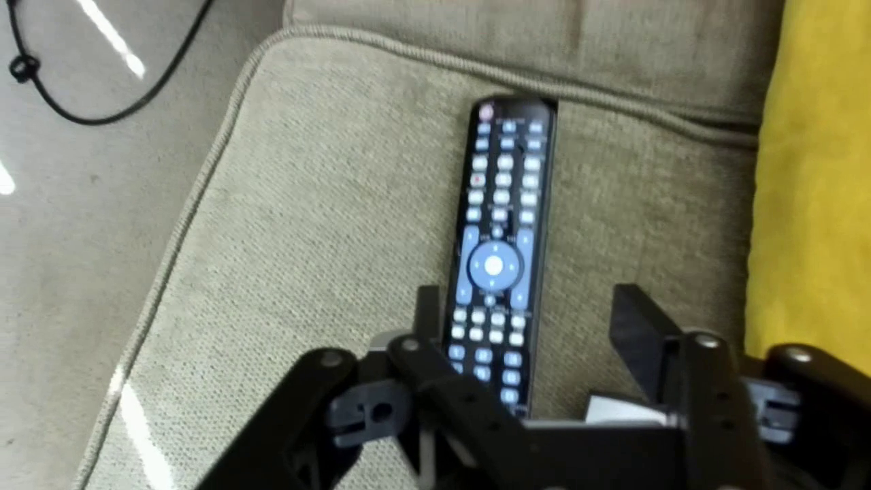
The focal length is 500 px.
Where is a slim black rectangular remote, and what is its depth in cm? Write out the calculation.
Pixel: (500, 256)
Endpoints: (454, 249), (543, 258)
Size in the image = √((543 - 454)² + (258 - 249)²) = 89 px
Physical size ≈ 4.7 cm
Distance = focal length × physical size / size in the image = 500 × 4.7 / 89 = 26.4 cm
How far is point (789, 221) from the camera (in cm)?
22.3
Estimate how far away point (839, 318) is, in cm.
20.2
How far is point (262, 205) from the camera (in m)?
0.31
